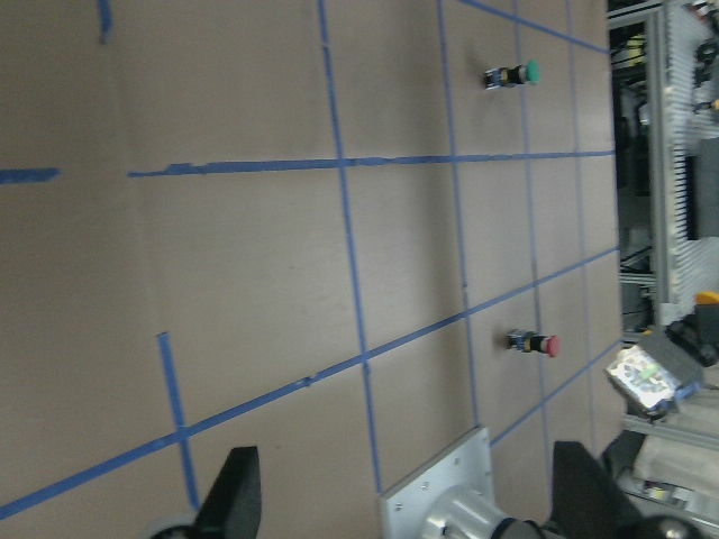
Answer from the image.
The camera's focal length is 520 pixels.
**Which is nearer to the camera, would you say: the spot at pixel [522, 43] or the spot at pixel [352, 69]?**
spot at pixel [352, 69]

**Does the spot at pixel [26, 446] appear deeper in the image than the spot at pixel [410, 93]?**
No.

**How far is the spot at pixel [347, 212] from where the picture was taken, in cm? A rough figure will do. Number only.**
63

